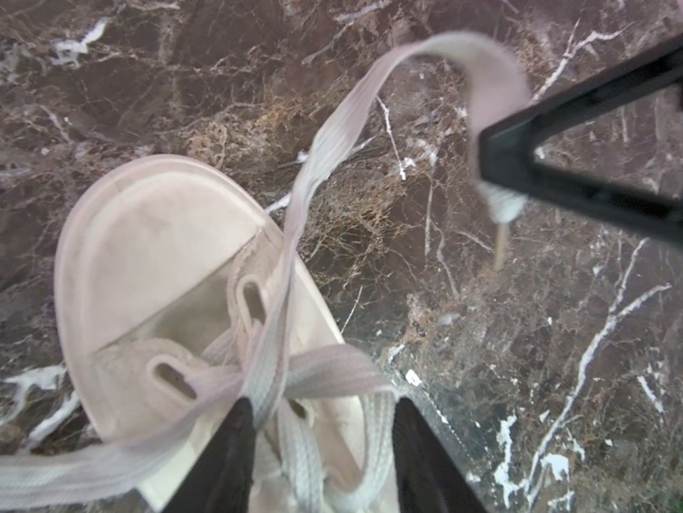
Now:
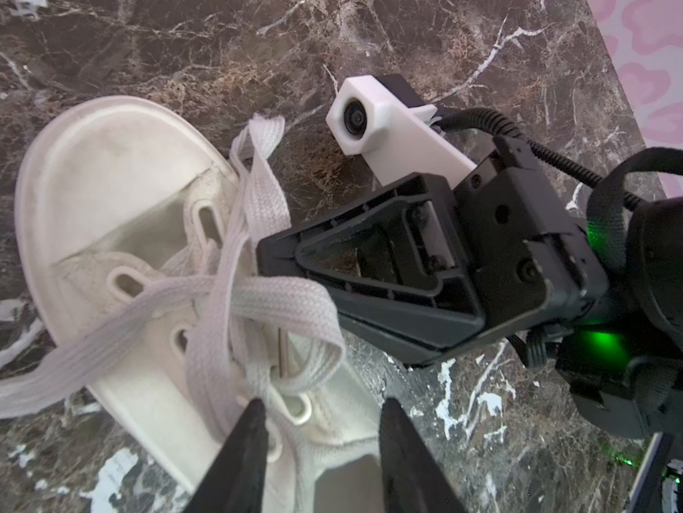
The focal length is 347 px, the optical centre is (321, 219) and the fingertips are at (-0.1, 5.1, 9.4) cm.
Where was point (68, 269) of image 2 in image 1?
[106, 359]
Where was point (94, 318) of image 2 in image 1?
[133, 408]
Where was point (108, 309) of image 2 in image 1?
[147, 400]
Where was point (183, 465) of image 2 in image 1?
out of view
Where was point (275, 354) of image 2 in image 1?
[329, 458]
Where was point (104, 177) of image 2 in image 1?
[143, 258]
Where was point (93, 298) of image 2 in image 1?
[132, 389]
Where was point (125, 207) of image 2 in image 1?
[165, 290]
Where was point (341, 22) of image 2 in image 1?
[393, 43]
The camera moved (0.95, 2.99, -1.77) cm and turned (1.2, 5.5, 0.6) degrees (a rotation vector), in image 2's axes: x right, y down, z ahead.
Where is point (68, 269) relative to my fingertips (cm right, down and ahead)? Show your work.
In image 1: (106, 359)
Lens distortion: small
With the camera's turn undone = (106, 359) rotated by (-1.2, -5.5, -0.6) degrees = (56, 380)
Parallax in y = 380 - 269 = 111 px
Pixels from centre = 380 - 219 = 161 px
Depth = (focal length × move down - pixels from centre × move ahead) / parallax = (347 × 2.99 - 161 × (-1.77)) / 111 = (1037.53 - (-284.97)) / 111 = 1322.5 / 111 = 11.9 cm
Right of the camera = (x - centre x) × depth / focal length = (68 - 321) × 11.9 / 347 = -8.7 cm
Down from the camera = (y - centre y) × depth / focal length = (269 - 219) × 11.9 / 347 = 1.7 cm
From the fingertips = (right, down, depth) - fingertips = (-8.7, 1.7, 11.9) - (-0.1, 5.1, 9.4) = (-8.6, -3.4, 2.5) cm
Between the fingers? no
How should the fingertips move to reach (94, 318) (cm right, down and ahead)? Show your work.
In image 1: (133, 408)
Lens distortion: small
With the camera's turn undone = (133, 408) rotated by (-1.2, -5.5, -0.6) degrees = (87, 432)
Parallax in y = 432 - 318 = 114 px
Pixels from centre = 432 - 219 = 213 px
Depth = (focal length × move down - pixels from centre × move ahead) / parallax = (347 × 2.99 - 213 × (-1.77)) / 114 = (1037.53 - (-377.01)) / 114 = 1414.54 / 114 = 12.4 cm
Right of the camera ≈ -8.1 cm
Down from the camera ≈ 3.3 cm
From the fingertips = (right, down, depth) - fingertips = (-8.1, 3.3, 12.4) - (-0.1, 5.1, 9.4) = (-8.0, -1.8, 3.0) cm
Between the fingers? no
